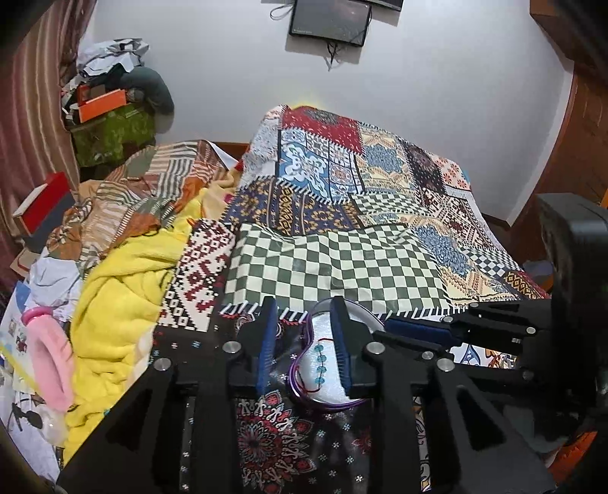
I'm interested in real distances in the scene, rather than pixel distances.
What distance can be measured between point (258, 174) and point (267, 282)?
30.3cm

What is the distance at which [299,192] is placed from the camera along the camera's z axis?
44.6 cm

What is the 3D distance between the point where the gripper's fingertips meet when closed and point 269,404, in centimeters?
10.8

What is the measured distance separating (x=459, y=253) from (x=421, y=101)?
4.162 ft

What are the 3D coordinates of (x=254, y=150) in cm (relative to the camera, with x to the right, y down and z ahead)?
(-12.0, -22.3, 51.2)

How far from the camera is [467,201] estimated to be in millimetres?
620

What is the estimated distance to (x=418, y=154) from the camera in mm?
658

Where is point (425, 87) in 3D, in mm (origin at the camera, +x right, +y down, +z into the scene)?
(737, -958, 1045)

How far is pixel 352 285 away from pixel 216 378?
20.1 centimetres

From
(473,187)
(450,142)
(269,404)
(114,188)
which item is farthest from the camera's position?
(473,187)

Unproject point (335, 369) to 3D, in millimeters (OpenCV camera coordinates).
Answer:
(25, 102, 170)

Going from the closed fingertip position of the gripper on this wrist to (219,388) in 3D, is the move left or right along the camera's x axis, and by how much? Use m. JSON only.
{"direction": "left", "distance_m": 0.025}

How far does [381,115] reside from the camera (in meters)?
1.222

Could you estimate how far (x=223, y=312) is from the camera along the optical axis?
204 mm

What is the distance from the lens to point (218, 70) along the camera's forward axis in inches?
39.73

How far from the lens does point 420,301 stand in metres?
0.231

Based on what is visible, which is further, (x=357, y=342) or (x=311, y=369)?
(x=311, y=369)

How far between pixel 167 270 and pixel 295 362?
0.226 meters

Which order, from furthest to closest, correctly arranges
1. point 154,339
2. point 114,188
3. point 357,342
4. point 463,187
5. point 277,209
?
point 463,187 → point 114,188 → point 277,209 → point 154,339 → point 357,342

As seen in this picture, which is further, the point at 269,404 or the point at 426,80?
the point at 426,80

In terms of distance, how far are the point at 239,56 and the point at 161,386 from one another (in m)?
1.469

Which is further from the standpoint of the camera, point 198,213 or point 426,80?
point 426,80

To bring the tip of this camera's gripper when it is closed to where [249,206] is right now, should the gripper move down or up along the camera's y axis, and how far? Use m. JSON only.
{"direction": "up", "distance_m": 0.103}

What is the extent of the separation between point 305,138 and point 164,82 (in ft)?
4.151

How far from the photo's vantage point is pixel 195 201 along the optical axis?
18.53 inches

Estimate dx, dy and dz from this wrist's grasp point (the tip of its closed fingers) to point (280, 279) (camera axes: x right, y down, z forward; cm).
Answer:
(-2.4, 0.1, 10.3)

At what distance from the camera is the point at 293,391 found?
152 mm
